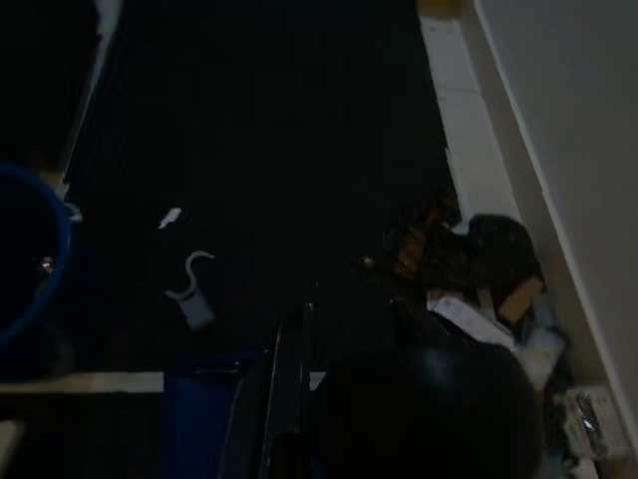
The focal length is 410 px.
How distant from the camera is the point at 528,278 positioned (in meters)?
0.876

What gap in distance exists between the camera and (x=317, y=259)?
82.8 centimetres

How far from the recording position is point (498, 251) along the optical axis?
82.3cm

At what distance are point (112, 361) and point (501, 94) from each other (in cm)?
107.7

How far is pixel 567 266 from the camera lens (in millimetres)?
842

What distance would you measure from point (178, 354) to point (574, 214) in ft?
2.714

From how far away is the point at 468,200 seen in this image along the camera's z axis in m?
0.954

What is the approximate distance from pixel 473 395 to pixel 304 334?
1.71 inches

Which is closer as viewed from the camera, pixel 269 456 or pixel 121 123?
pixel 269 456

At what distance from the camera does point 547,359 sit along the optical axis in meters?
0.781

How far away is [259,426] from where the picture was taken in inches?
2.88

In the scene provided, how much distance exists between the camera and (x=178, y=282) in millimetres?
761

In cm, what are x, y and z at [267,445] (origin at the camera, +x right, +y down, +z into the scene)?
(-0.9, 3.7, 7.1)

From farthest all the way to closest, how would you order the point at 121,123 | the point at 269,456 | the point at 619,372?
the point at 121,123 > the point at 619,372 > the point at 269,456

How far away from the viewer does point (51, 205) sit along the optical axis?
1.686ft

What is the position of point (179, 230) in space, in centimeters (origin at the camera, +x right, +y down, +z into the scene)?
(-28.3, -1.2, 81.0)

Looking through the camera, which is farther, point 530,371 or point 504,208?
point 504,208

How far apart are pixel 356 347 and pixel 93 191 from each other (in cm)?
61.7

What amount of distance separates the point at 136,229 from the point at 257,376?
796 mm

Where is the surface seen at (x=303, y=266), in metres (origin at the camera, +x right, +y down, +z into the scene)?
(-0.034, 0.062, 0.816)

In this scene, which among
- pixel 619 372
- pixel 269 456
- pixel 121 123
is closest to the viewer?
pixel 269 456

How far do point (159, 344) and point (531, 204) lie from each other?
0.851 meters

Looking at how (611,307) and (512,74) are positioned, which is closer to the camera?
(611,307)
